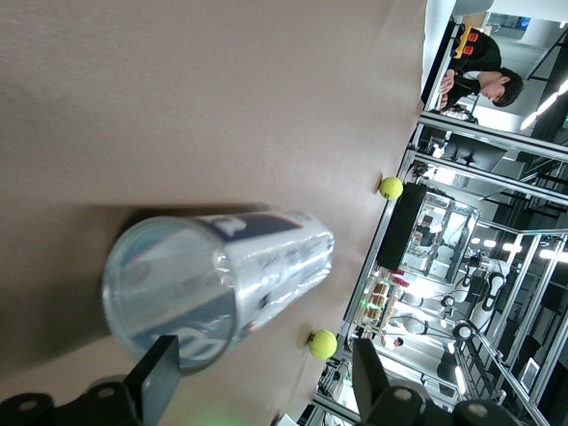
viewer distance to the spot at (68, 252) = 0.161 m
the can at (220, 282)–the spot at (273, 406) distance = 0.662 m
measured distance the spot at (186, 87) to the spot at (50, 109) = 0.075 m
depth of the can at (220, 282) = 0.187 m
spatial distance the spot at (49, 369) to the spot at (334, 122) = 0.374 m
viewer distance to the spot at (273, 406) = 0.744 m
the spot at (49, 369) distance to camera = 0.173 m
